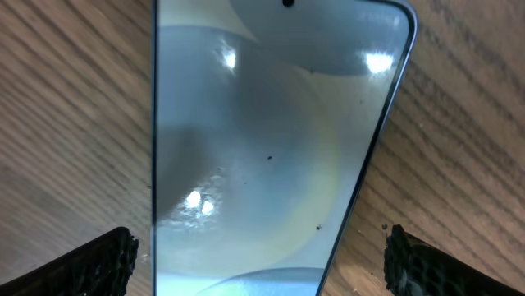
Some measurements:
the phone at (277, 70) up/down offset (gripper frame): 2.3 inches up.
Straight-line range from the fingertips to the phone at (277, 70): 2.3 inches.
